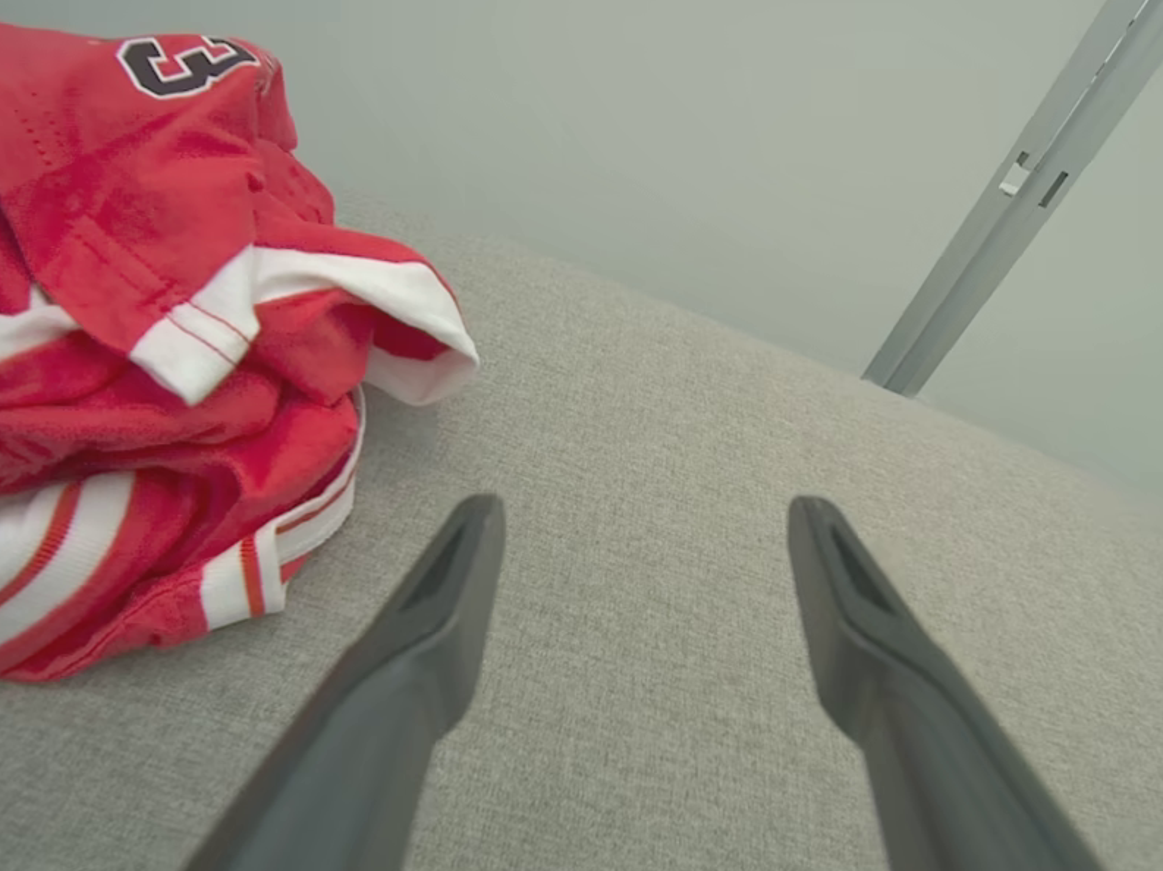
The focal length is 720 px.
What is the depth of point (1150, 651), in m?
0.324
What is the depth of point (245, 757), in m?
0.167
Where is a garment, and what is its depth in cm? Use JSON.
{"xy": [38, 343], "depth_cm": 13.7}
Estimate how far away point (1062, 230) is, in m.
0.699
